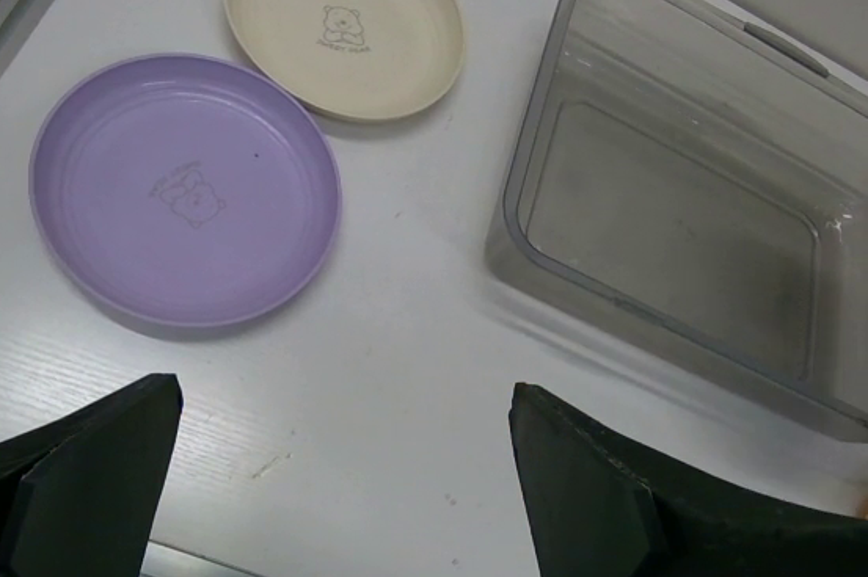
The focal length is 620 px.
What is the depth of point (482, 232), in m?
0.486
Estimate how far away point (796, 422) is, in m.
0.528
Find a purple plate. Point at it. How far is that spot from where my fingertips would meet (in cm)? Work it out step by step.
Where the fingertips would meet: pixel (340, 394), depth ≈ 14.9 cm
Purple plate: pixel (186, 185), depth ≈ 42.4 cm
Ahead = object depth - fingertip depth = 42.4 - 14.9 = 27.5 cm
Right of the fingertips ≈ -11.8 cm
Down from the fingertips ≈ -11.3 cm
Distance = sqrt(ahead^2 + right^2 + down^2) = sqrt(27.5^2 + (-11.8)^2 + (-11.3)^2) = 32.0 cm
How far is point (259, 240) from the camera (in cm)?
43.0
